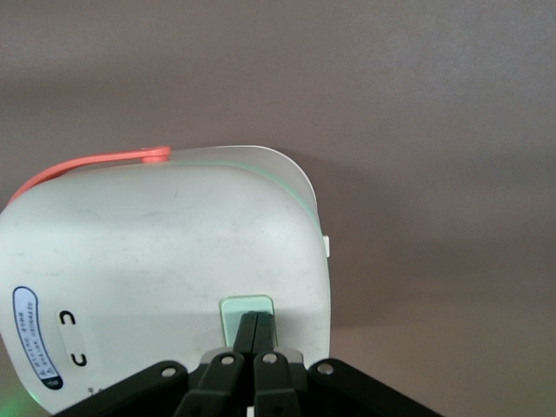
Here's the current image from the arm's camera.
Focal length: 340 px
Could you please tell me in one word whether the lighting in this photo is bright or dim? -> Dim
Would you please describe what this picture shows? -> A black gripper is positioned at a white, rounded container-like object with a reddish-orange handle and a pale green tab, against a plain brownish-grey surface.
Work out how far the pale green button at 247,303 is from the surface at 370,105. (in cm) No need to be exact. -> 22
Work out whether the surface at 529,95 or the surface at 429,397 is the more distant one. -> surface at 429,397
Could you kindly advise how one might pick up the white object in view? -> Lift it gently by its handle.
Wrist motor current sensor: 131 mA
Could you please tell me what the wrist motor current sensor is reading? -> It reads 131 mA.
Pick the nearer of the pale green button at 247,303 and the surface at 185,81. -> pale green button at 247,303
